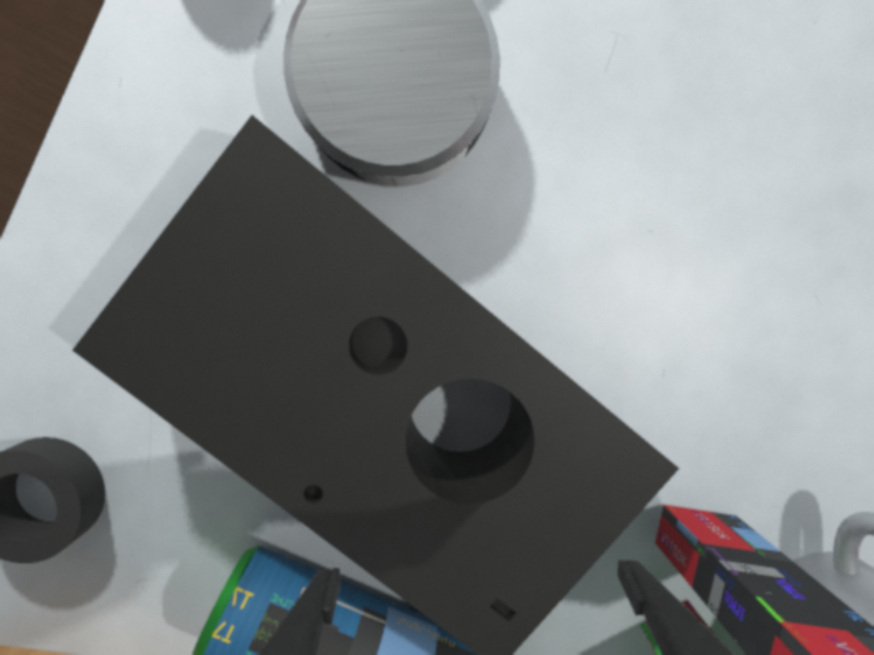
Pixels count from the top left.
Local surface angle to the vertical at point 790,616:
0°
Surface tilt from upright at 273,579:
18°
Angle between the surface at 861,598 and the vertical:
1°
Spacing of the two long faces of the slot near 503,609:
5 mm
